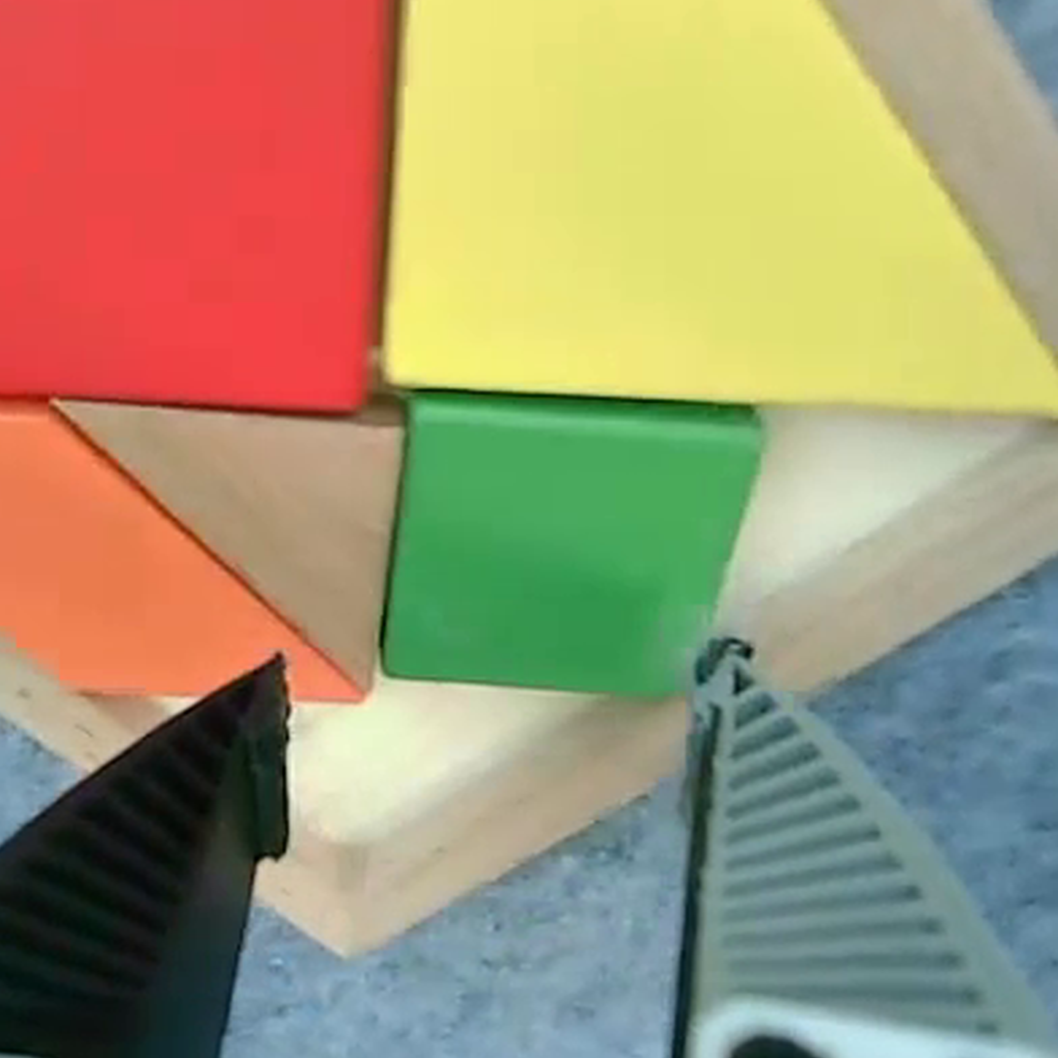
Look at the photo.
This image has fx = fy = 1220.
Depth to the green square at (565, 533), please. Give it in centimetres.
12.5cm
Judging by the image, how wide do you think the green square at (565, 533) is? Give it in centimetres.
3.5cm
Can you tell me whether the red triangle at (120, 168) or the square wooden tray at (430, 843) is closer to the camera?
the red triangle
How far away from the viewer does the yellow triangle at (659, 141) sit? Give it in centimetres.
10.6cm
